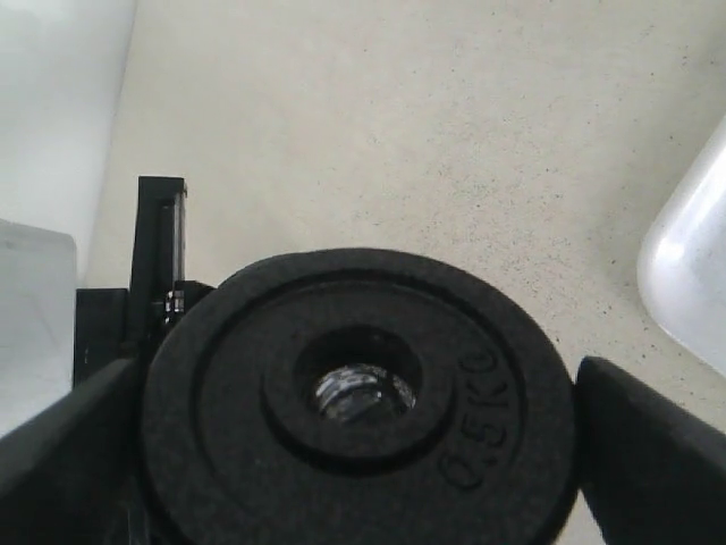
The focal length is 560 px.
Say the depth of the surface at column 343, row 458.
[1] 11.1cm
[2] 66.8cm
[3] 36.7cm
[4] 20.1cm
[1]
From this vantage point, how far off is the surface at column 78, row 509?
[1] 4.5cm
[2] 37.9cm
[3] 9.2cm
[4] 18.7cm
[3]
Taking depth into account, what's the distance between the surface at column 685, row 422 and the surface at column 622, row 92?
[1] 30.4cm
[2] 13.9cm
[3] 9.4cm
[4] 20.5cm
[4]
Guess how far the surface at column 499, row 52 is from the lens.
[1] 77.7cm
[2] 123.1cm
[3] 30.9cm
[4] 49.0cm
[3]
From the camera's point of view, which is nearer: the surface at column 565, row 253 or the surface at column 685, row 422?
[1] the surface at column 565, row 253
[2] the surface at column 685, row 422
[2]
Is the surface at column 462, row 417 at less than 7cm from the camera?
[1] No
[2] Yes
[1]
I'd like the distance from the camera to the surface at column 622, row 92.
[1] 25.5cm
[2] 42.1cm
[1]
